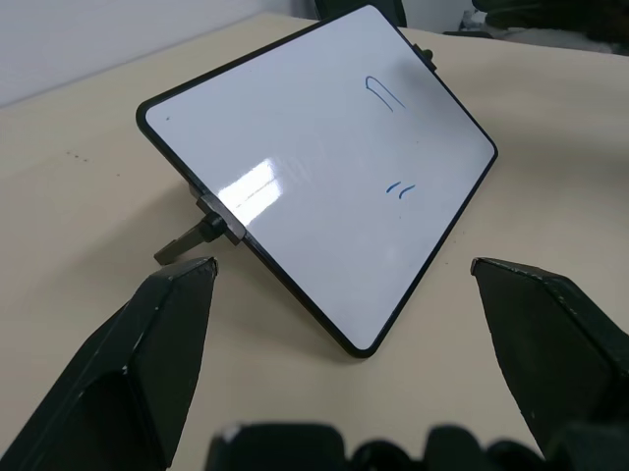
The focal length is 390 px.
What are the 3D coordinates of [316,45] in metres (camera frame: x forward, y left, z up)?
(0.286, -0.002, 0.145)

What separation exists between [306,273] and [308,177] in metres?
0.064

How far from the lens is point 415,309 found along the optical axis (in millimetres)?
249

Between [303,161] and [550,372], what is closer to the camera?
[550,372]

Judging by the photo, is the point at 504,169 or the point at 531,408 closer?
the point at 531,408

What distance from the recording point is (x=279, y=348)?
0.230m

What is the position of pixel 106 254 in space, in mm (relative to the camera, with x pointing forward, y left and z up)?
(287, 157, -12)

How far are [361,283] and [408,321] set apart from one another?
4.0 cm

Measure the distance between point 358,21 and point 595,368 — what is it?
330 millimetres

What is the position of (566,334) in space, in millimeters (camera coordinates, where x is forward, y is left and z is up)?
(67, -45, -17)

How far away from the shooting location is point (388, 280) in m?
0.249

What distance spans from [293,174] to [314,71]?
9.0 cm

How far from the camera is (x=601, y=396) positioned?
6.0 cm

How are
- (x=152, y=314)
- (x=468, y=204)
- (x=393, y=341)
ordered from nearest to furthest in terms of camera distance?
(x=152, y=314) < (x=393, y=341) < (x=468, y=204)

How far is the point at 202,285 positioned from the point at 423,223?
0.719ft

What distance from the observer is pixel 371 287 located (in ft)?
0.789

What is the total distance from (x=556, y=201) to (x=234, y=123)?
0.888 feet

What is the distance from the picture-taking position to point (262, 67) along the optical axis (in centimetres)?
25.5

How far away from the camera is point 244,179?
8.77 inches

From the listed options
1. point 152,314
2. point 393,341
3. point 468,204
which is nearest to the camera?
point 152,314

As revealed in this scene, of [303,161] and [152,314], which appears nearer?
[152,314]

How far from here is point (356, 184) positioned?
0.262 meters

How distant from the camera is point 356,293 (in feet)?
0.766
